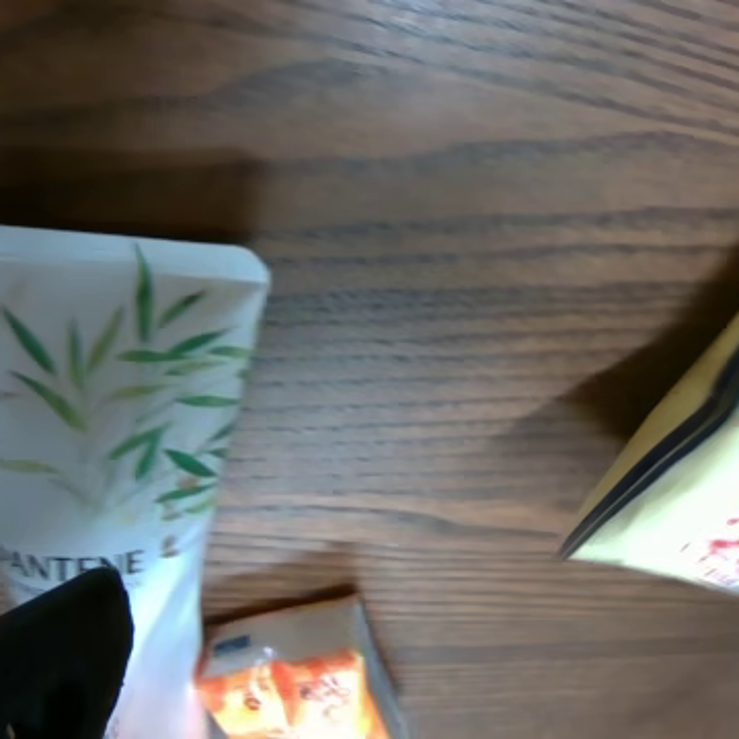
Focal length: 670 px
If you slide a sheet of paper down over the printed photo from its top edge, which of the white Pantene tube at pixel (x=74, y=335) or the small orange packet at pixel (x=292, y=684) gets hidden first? the white Pantene tube
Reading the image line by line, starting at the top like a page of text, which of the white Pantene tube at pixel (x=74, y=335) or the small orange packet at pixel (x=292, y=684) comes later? the small orange packet
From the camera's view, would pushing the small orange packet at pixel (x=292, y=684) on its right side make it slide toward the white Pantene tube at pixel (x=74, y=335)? yes
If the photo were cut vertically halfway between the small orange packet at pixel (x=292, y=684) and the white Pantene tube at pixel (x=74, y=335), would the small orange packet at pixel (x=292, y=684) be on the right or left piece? right
